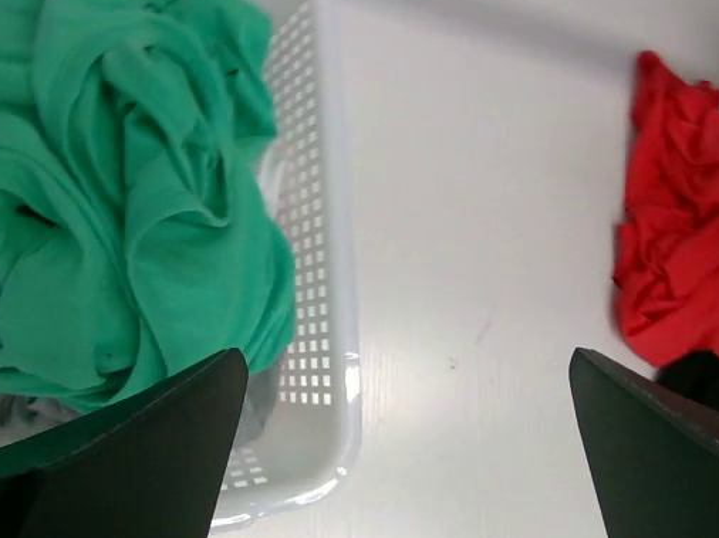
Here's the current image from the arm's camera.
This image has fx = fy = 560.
The white basket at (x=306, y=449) left of the gripper? True or false? Answer: true
The white basket: how far in front of the fingers, along the direction the hand points? Roughly is fine. Answer: 51 mm
